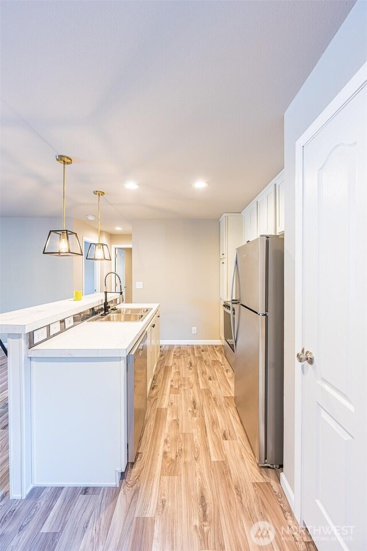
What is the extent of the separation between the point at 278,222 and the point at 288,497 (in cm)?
217

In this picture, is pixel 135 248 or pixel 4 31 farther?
pixel 135 248

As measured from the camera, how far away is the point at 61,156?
2.15 m

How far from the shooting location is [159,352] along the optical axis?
12.0 feet

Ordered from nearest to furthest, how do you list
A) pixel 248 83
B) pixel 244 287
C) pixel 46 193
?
pixel 248 83, pixel 244 287, pixel 46 193

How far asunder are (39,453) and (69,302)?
1341 millimetres

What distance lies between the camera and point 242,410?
213 centimetres

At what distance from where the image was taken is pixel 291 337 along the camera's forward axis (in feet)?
4.81

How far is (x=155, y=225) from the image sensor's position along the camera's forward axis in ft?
15.2

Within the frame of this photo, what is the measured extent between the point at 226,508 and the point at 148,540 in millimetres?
452

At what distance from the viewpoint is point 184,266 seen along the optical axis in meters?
4.66

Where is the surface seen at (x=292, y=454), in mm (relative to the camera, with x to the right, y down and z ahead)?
(628, 1027, 1431)

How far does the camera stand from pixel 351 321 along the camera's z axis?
949 mm

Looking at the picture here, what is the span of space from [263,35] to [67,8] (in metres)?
0.80

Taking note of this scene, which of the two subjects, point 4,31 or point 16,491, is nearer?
point 4,31

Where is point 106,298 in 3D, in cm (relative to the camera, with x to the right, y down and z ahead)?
(-90, 27, 291)

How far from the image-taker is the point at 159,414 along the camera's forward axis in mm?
2354

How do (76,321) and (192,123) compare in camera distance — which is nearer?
(192,123)

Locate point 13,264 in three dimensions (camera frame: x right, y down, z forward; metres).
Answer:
(-3.20, -0.21, 4.69)

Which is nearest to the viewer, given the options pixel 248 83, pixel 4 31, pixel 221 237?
pixel 4 31

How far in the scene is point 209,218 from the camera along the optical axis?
14.9ft

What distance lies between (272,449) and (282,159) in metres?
2.29

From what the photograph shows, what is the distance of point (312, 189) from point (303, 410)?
3.74 feet
